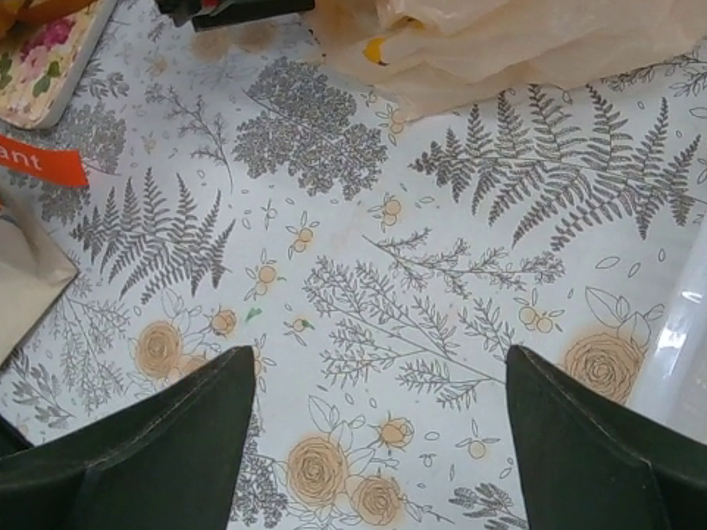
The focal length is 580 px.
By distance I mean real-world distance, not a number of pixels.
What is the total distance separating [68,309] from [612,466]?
0.453 metres

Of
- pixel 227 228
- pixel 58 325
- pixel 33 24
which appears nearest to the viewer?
pixel 227 228

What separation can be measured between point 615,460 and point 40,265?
46.6 cm

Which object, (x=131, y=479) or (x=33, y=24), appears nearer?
(x=131, y=479)

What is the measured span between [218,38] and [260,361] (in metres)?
0.250

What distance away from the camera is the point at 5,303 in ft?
1.453

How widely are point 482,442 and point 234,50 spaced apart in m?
0.329

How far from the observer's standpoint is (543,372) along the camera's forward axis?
0.385 ft

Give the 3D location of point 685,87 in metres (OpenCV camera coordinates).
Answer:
(0.176, -0.094, 0.297)

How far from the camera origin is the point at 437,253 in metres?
0.336

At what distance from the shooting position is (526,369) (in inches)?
4.91

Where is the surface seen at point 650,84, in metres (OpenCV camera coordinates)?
(0.161, -0.098, 0.306)

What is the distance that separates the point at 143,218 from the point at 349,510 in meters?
0.260

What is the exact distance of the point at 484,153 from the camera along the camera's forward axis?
0.337m

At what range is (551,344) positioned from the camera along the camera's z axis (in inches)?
11.72

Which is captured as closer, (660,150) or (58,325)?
(660,150)

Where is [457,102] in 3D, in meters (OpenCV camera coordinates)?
(0.063, -0.098, 0.350)

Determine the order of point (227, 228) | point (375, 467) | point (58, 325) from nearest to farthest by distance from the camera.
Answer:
point (375, 467), point (227, 228), point (58, 325)

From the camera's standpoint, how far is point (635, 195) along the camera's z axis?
29.6 cm

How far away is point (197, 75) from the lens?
448 millimetres

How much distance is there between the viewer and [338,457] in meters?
0.333

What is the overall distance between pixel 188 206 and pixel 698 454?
15.38 inches

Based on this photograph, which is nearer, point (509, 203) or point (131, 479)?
point (131, 479)
